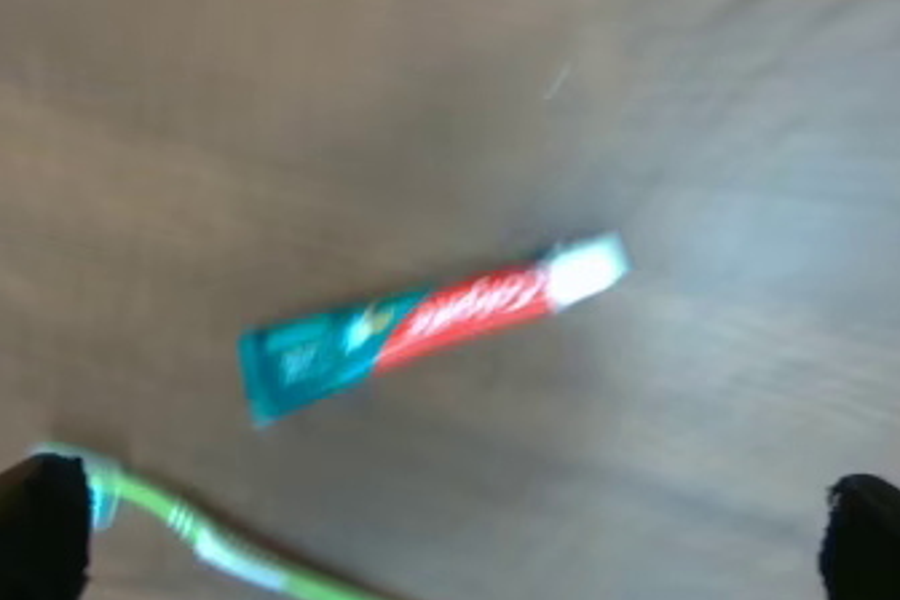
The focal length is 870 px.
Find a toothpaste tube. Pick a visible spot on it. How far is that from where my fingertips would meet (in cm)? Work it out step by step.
Where the fingertips would meet: pixel (444, 505), depth ≈ 9.5 cm
Toothpaste tube: pixel (309, 354), depth ≈ 33.7 cm
Ahead = object depth − fingertip depth = 33.7 − 9.5 = 24.2 cm
Right of the fingertips ≈ -5.5 cm
Down from the fingertips ≈ 2.7 cm
Distance = √(ahead² + right² + down²) = √(24.2² + (-5.5)² + 2.7²) = 25.0 cm
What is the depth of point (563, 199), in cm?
34.2
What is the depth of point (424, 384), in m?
0.34
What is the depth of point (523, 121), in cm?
34.6
